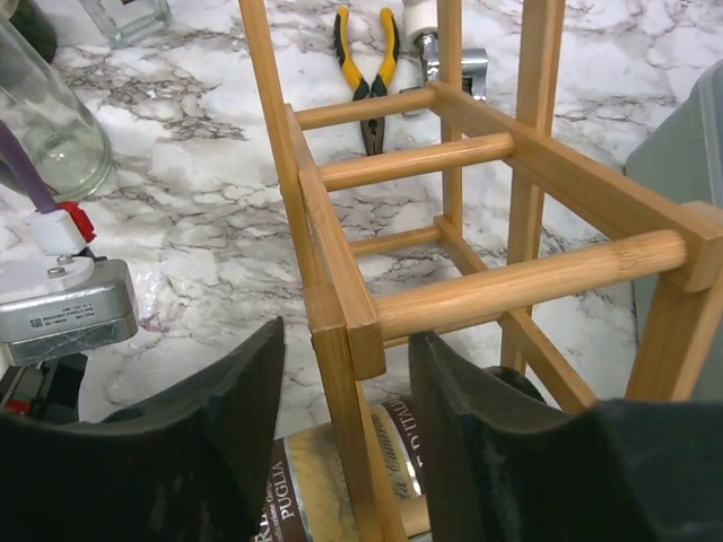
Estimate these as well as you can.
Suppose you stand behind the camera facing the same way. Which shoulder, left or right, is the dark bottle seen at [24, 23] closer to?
Left
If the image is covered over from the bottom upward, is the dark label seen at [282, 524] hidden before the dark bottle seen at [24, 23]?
Yes
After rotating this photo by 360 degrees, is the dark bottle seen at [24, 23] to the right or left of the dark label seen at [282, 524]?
Left
